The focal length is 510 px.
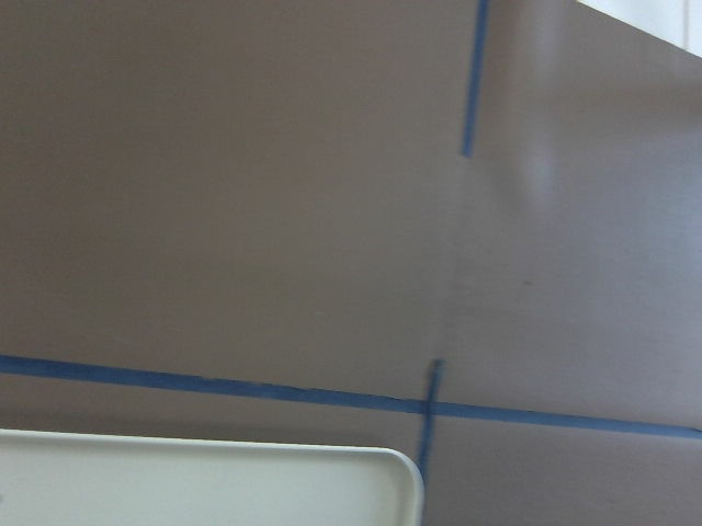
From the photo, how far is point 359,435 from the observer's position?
14.17 inches

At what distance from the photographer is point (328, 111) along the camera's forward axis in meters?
0.39

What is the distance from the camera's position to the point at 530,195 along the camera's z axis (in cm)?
44.2

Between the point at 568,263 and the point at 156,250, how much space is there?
13.25 inches

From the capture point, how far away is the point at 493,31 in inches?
17.90

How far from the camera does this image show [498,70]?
0.45 metres

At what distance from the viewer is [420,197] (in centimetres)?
40.5

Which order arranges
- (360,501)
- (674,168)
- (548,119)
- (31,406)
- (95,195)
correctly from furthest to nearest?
(674,168)
(548,119)
(360,501)
(95,195)
(31,406)

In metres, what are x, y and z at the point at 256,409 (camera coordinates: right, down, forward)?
(-0.063, 0.095, 0.339)

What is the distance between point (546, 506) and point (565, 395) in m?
0.09

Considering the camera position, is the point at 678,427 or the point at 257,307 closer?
the point at 257,307

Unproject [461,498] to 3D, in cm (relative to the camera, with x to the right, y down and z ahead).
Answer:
(8.2, 17.3, 38.0)

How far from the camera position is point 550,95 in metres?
0.47

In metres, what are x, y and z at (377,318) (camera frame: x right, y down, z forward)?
(0.020, 0.039, 0.378)

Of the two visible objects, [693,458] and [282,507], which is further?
[693,458]

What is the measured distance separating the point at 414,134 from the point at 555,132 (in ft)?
0.47

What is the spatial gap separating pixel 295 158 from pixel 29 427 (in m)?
0.24

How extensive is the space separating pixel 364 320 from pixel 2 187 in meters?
0.25

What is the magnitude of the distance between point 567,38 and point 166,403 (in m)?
0.47

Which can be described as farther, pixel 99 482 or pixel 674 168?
pixel 674 168

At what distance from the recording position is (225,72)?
366 mm

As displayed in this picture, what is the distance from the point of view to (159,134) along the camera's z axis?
34.4cm

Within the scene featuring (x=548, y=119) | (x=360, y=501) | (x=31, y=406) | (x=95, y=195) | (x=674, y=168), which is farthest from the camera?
(x=674, y=168)
